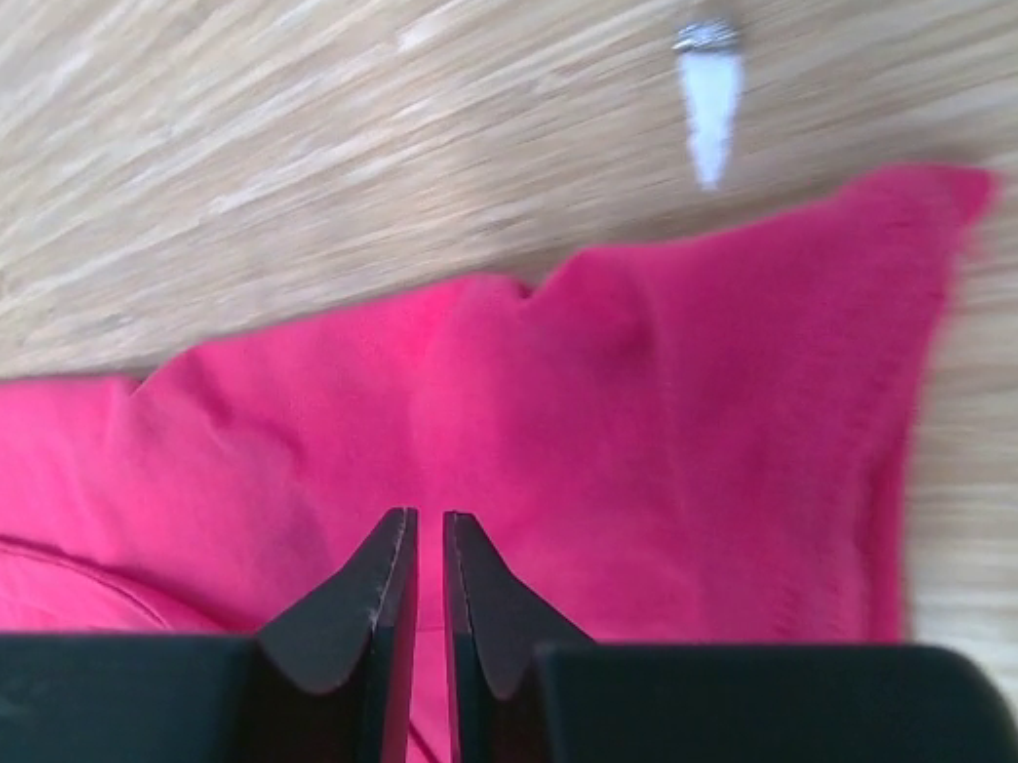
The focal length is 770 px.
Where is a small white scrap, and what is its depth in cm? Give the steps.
Location: (712, 69)
Edge pixels: (704, 23), (723, 168)
Size in pixels = sqrt((723 - 704)^2 + (168 - 23)^2) = 146 px
Actual size: about 2.5 cm
Distance = focal length * actual size / size in pixels = 770 * 2.5 / 146 = 13.2 cm
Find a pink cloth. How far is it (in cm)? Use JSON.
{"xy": [667, 426], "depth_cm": 14.1}
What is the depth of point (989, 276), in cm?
12.0
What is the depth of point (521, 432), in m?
0.169
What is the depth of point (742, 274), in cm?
11.5
